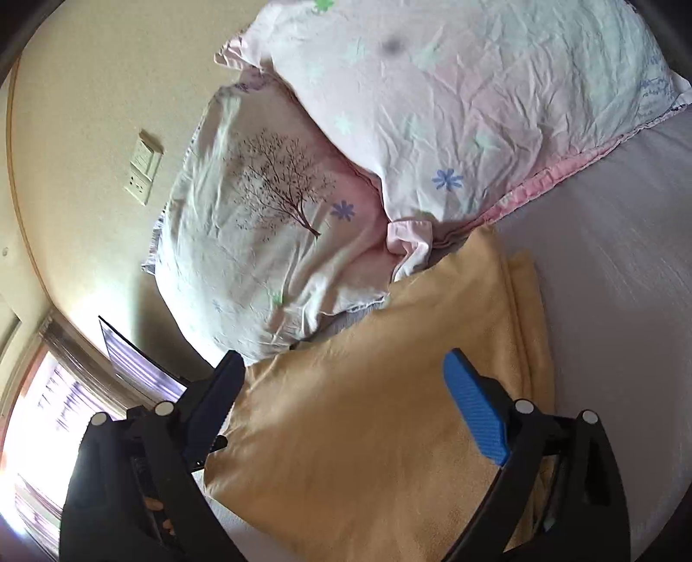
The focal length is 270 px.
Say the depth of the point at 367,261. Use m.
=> 0.286m.
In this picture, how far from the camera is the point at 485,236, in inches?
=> 7.3in.
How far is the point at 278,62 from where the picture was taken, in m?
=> 0.206m.
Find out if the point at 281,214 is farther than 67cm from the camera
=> Nope.
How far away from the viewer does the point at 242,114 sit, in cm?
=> 24.0cm.
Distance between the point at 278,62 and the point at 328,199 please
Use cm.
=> 17.0cm.
